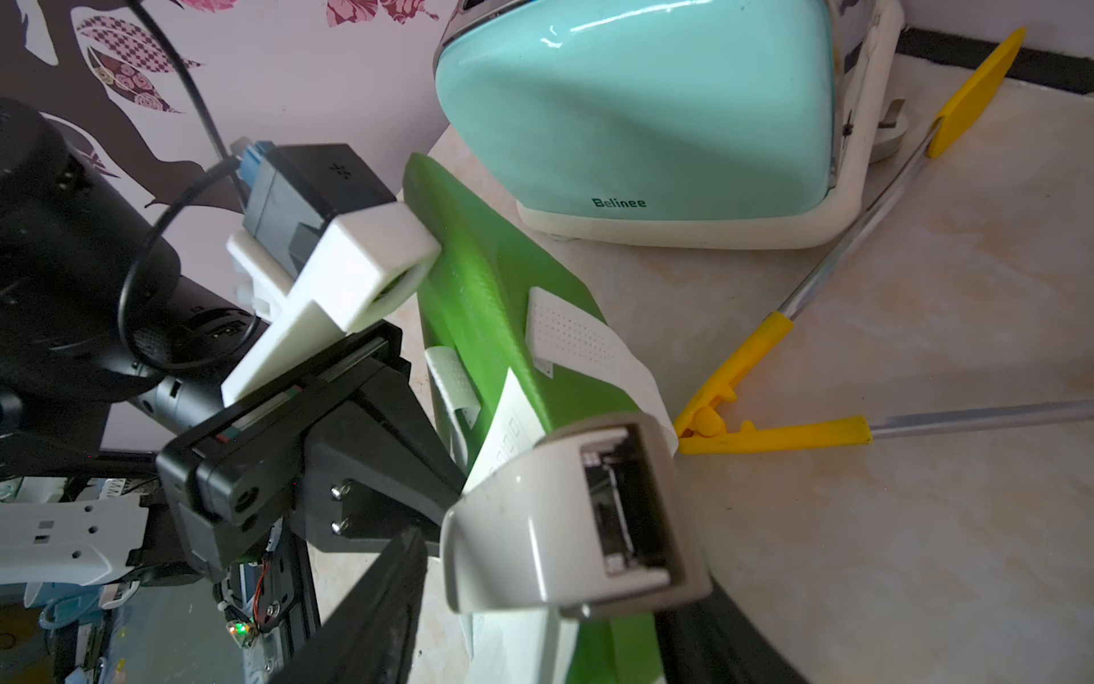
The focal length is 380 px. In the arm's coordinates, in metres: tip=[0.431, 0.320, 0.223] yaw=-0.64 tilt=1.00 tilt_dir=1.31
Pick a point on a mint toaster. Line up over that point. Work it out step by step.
Mint toaster: pixel (674, 124)
Spot straight below the gripper: (687, 532)
Gap right in the picture ≈ 0.046 m (measured parallel to the ground, though from here the point appears left of the landing spot)
Gap up in the picture ≈ 0.193 m
Picture right, in the arm's axes = (cos(yaw), sin(yaw)) = (cos(-0.64), sin(-0.64)) = (0.802, -0.597)
Picture up, in the arm's axes = (-sin(yaw), cos(yaw)) = (0.597, 0.802)
Move = gap right · picture right + gap up · picture up = 0.046 · (0.802, -0.597) + 0.193 · (0.597, 0.802) = (0.152, 0.127) m
Target = tip + move = (0.431, 0.320) + (0.152, 0.127) = (0.583, 0.447) m
Distance to move = √(0.152² + 0.127²) = 0.198 m
Lined up before moving (within 0.02 m)? 0.198 ≥ 0.02, so no
